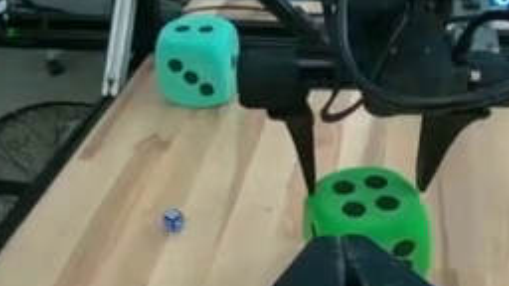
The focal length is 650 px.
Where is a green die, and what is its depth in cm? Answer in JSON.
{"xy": [364, 203], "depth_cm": 46.7}
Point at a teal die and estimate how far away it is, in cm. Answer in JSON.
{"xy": [197, 44], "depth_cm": 69.6}
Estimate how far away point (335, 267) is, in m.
0.091
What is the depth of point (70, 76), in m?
2.576
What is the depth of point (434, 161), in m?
0.462
